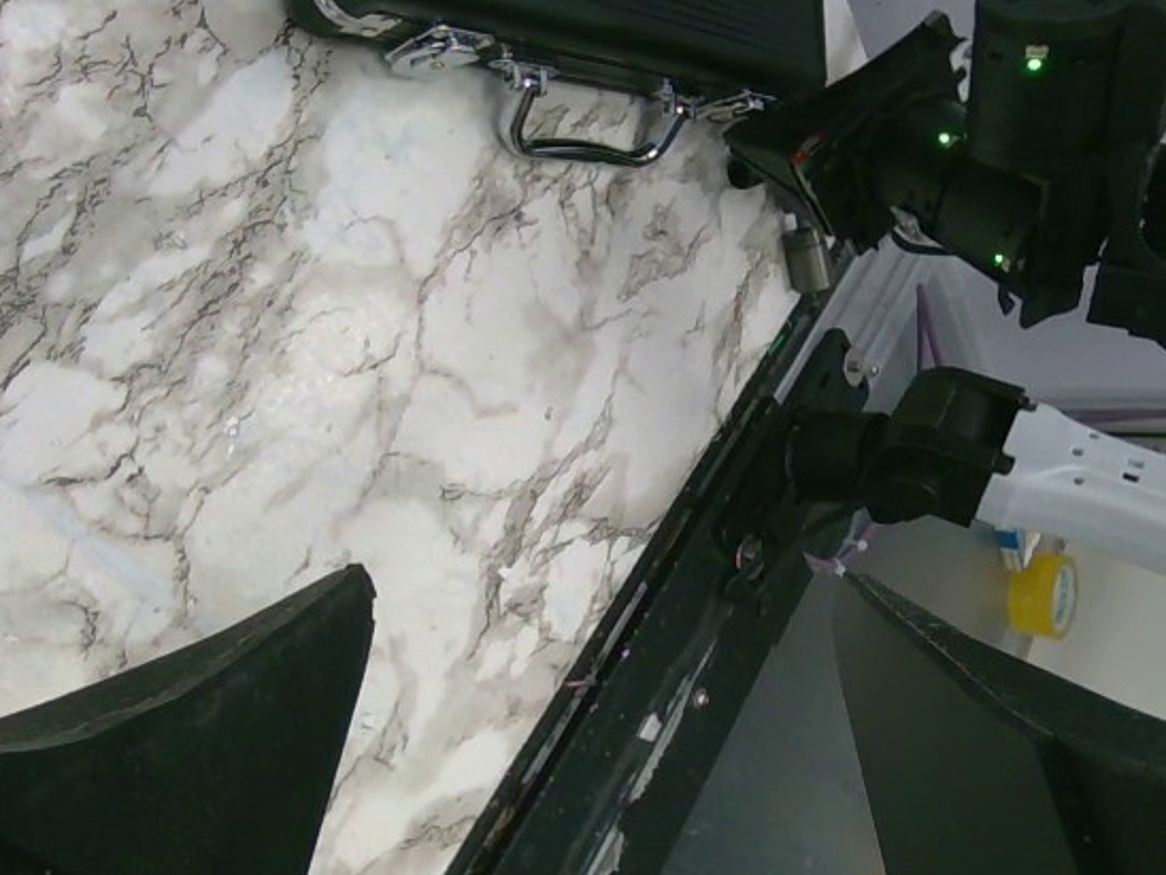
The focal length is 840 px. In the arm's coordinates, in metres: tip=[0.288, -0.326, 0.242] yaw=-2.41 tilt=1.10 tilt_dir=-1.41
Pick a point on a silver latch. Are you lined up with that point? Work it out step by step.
Silver latch: at (445, 47)
Where the gripper would land, going straight down: (176, 528)
Gap right in the image ≈ 0.081 m
Gap up in the image ≈ 0.184 m
Image right, in the arm's axes = (cos(yaw), sin(yaw)) = (cos(-2.41), sin(-2.41)) = (-0.744, -0.668)
Image up, in the arm's axes = (-sin(yaw), cos(yaw)) = (0.668, -0.744)
Move = gap right × image right + gap up × image up = 0.081 × (-0.744, -0.668) + 0.184 × (0.668, -0.744) = (0.063, -0.191) m
Goal = tip + move = (0.288, -0.326) + (0.063, -0.191) = (0.351, -0.517) m
Length of the move = √(0.063² + (-0.191)²) = 0.201 m
Lined up (within 0.02 m)? 0.201 ≥ 0.02, so no
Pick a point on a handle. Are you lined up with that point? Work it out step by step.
Handle: at (530, 84)
Where the gripper would land, going straight down: (176, 528)
Gap right in the image ≈ 0.133 m
Gap up in the image ≈ 0.191 m
Image right, in the arm's axes = (cos(yaw), sin(yaw)) = (cos(-2.41), sin(-2.41)) = (-0.744, -0.668)
Image up, in the arm's axes = (-sin(yaw), cos(yaw)) = (0.668, -0.744)
Move = gap right × image right + gap up × image up = 0.133 × (-0.744, -0.668) + 0.191 × (0.668, -0.744) = (0.029, -0.231) m
Goal = tip + move = (0.288, -0.326) + (0.029, -0.231) = (0.317, -0.557) m
Length of the move = √(0.029² + (-0.231)²) = 0.233 m
Lined up (within 0.02 m)? 0.233 ≥ 0.02, so no
